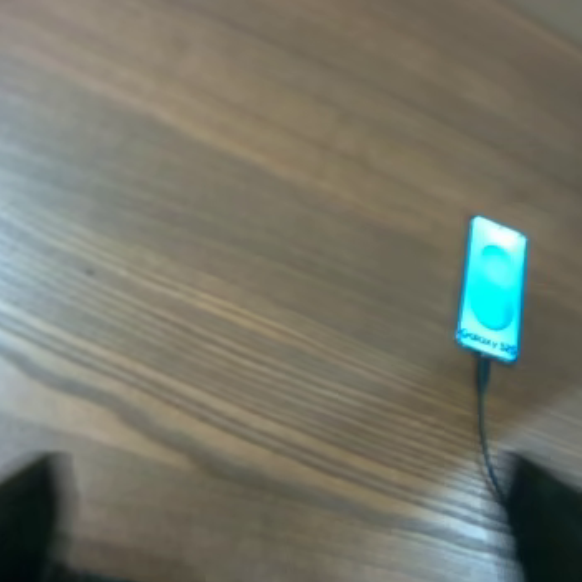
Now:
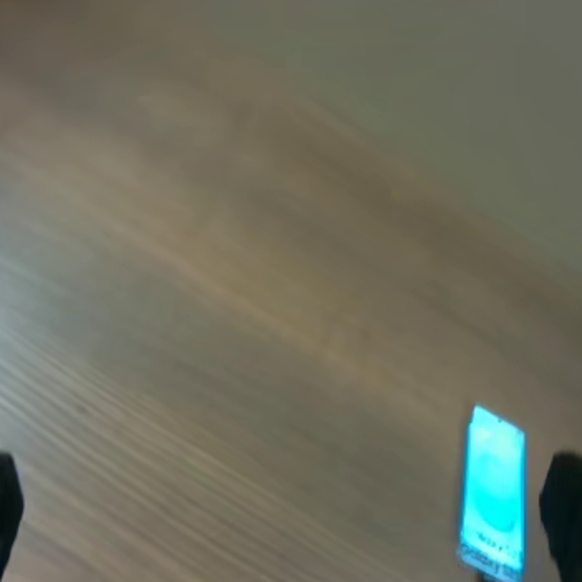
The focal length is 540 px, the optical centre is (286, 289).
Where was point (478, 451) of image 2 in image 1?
[478, 260]
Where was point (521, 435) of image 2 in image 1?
[523, 238]
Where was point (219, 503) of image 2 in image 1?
[228, 336]
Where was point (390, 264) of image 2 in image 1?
[385, 74]
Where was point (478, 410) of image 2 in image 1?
[477, 220]
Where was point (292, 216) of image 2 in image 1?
[272, 35]
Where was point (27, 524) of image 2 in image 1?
[64, 375]
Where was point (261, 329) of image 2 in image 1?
[250, 168]
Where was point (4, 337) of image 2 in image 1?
[2, 215]
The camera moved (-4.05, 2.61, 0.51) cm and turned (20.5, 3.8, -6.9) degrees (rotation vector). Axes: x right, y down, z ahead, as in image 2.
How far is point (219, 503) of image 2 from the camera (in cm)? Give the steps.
Match in image 1: (228, 336)
Lens distortion: small
With the camera's turn undone = (228, 336) rotated by (-20.5, -3.8, 6.9) degrees = (165, 537)
Shift in x = 165 − 219 = -54 px
Pixels from centre = 165 − 286 = -121 px
Depth = (focal length × move right − pixels from centre × move ahead) ÷ shift = (540 × (-4.05) − (-121) × 0.51) ÷ (-54) = (-2187 − (-61.71)) ÷ (-54) = -2125.29 ÷ (-54) = 39.4 cm
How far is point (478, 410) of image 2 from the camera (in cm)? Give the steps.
Match in image 1: (477, 220)
Lens distortion: small
With the camera's turn undone = (477, 220) rotated by (-20.5, -3.8, 6.9) degrees = (437, 437)
Shift in x = 437 − 478 = -41 px
Pixels from centre = 437 − 286 = 151 px
Depth = (focal length × move right − pixels from centre × move ahead) ÷ shift = (540 × (-4.05) − 151 × 0.51) ÷ (-41) = (-2187 − 77.01) ÷ (-41) = -2264.01 ÷ (-41) = 55.2 cm
